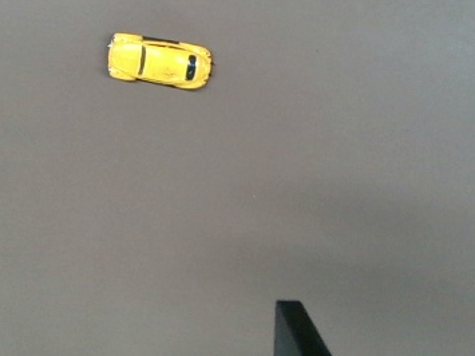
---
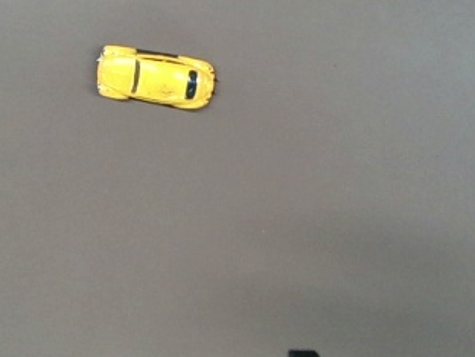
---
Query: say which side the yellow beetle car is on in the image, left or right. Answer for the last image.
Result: left
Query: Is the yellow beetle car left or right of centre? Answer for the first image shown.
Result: left
